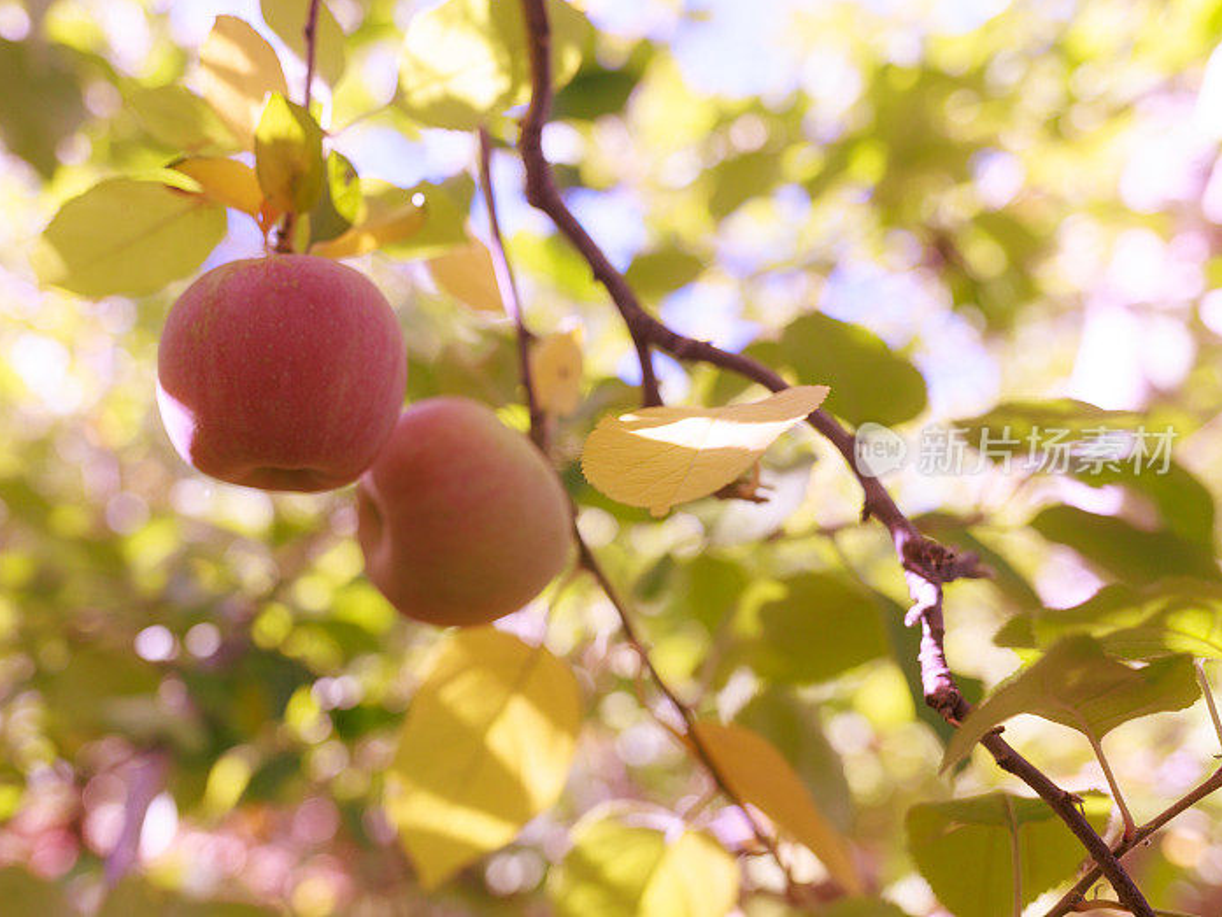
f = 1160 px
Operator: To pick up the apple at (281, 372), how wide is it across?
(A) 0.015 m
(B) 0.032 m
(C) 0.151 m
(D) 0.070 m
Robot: D
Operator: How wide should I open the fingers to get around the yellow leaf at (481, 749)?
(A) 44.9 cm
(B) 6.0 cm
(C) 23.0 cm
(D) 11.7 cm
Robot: B
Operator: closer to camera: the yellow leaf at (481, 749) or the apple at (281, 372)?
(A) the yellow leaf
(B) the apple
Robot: B
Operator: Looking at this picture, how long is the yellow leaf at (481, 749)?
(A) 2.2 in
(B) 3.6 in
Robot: B
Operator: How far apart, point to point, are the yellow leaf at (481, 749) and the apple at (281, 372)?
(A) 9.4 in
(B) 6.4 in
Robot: B
